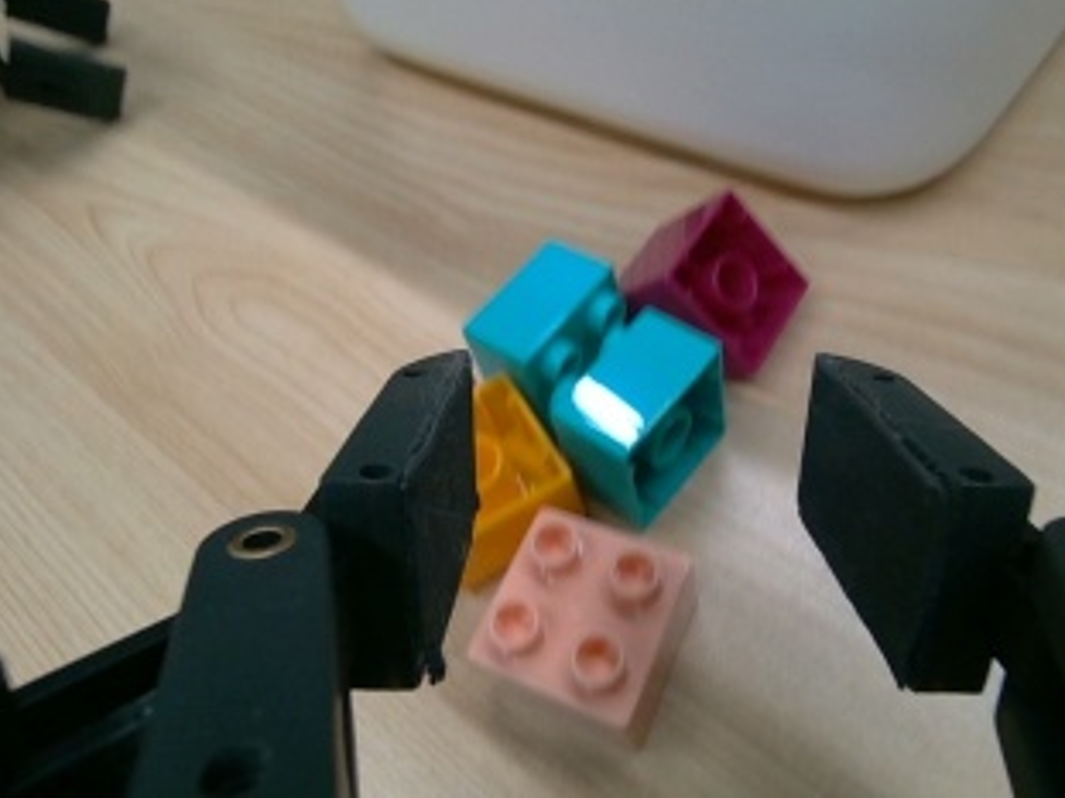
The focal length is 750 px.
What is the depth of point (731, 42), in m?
0.18
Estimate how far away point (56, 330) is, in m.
0.24
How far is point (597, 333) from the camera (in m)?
0.16
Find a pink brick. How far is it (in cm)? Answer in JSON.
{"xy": [590, 614], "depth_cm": 13.1}
